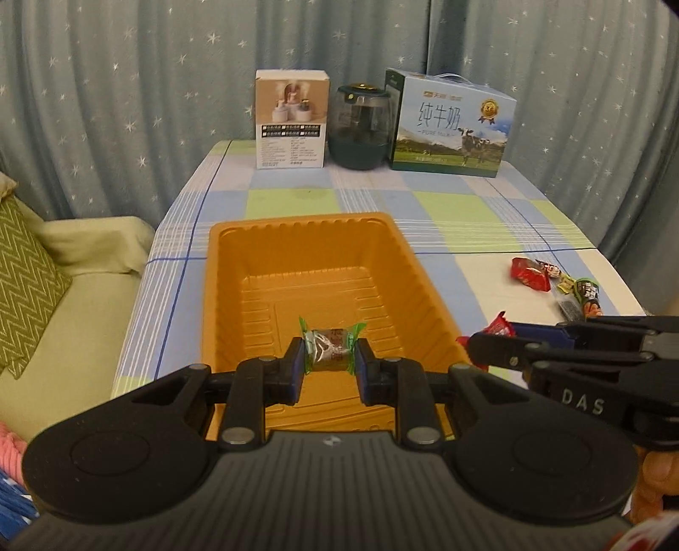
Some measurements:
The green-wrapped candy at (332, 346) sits 14.9 cm from the camera.
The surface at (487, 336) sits 16.7 cm from the camera.
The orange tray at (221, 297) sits 28.1 cm from the camera.
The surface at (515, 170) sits 74.3 cm from the camera.
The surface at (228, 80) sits 65.2 cm from the camera.
